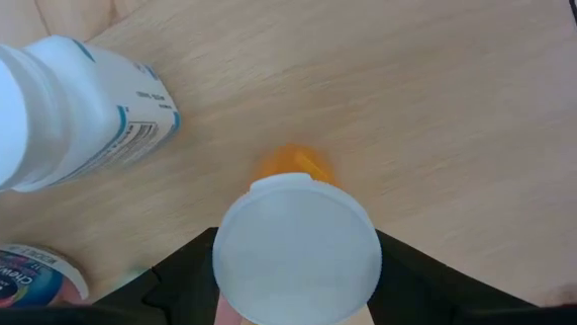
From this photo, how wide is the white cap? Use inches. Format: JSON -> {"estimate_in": 1.7}
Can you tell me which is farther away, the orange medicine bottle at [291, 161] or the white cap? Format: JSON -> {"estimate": "orange medicine bottle"}
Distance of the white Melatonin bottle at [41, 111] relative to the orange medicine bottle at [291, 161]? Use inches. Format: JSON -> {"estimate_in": 3.7}
